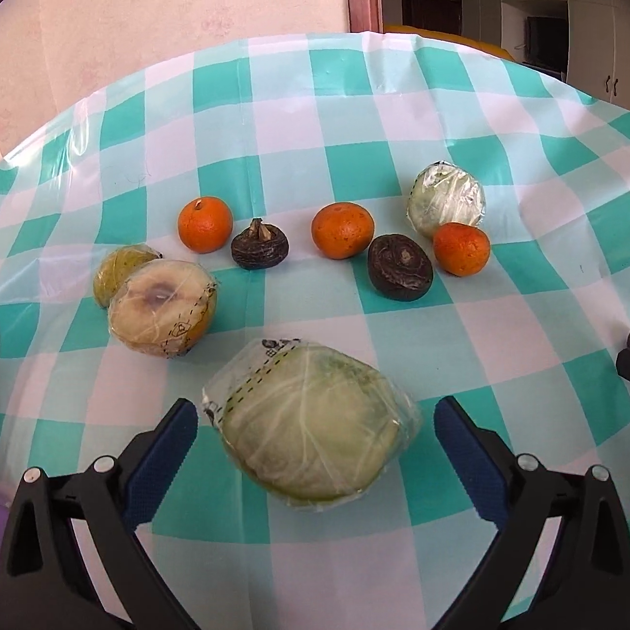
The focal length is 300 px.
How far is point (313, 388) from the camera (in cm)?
9.9
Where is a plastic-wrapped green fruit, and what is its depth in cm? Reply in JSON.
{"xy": [125, 261], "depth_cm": 18.4}
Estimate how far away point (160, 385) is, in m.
0.147
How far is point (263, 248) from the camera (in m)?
0.187
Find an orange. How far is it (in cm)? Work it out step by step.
Location: (343, 228)
Endpoints: (314, 242), (371, 217)
Size in pixels = √((371 - 314)² + (242 - 217)²) = 62 px
Physical size ≈ 4.1 cm
Distance = focal length × physical size / size in pixels = 300 × 4.1 / 62 = 19.8 cm
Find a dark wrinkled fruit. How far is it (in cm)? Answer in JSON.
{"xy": [400, 267], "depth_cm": 16.2}
